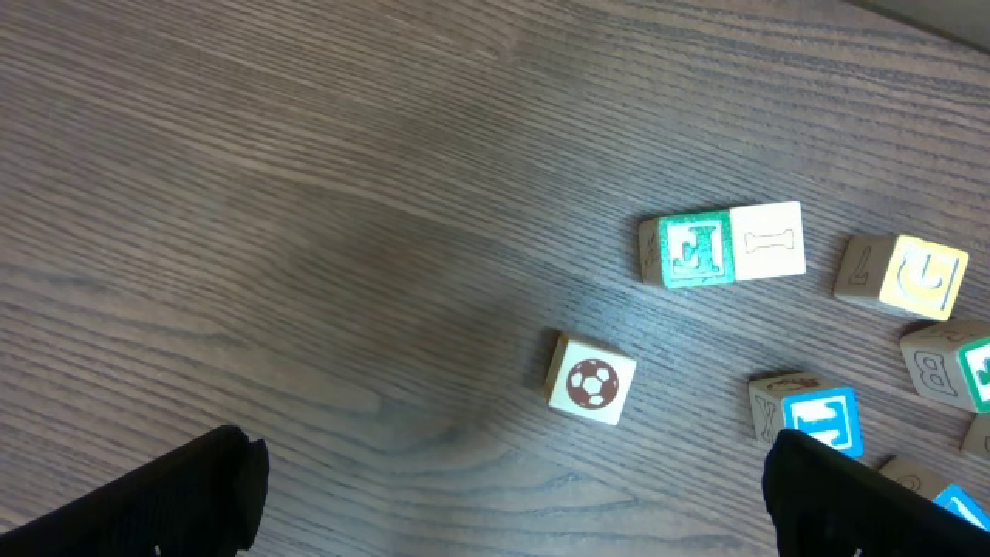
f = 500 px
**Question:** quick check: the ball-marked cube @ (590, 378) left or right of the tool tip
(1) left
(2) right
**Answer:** (2)

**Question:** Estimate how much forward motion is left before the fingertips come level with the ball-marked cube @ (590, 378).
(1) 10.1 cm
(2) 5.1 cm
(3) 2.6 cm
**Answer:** (1)

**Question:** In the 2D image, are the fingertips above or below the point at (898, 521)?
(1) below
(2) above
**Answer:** (2)

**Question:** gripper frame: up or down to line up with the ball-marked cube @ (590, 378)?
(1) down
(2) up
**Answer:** (1)

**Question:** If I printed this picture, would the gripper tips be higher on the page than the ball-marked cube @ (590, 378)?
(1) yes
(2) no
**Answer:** (2)

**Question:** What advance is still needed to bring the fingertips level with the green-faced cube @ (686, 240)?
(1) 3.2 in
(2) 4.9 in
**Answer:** (2)

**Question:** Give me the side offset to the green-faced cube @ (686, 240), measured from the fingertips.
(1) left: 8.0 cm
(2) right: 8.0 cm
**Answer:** (2)

